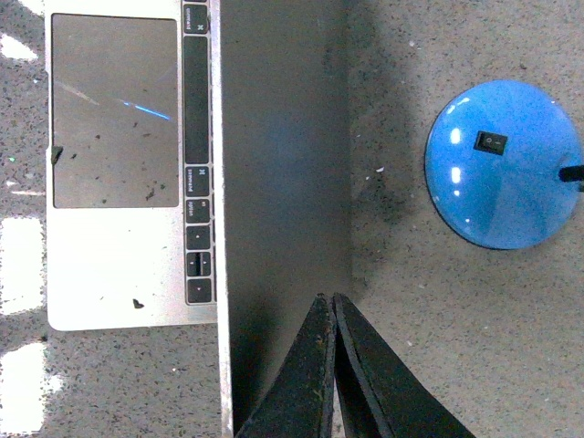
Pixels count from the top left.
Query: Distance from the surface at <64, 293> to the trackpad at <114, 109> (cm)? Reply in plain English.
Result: I'd say 13.4 centimetres.
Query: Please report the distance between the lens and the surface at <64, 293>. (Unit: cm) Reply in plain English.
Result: Around 25.2 centimetres.
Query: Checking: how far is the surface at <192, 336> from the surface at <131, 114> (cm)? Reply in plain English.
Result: They're about 16.7 centimetres apart.
